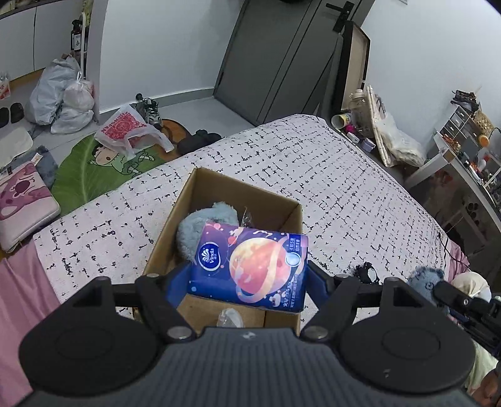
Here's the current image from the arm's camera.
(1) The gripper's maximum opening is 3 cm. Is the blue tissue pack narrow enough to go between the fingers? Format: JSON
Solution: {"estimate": false}
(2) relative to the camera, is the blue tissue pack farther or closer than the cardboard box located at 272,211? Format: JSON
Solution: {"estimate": "closer"}
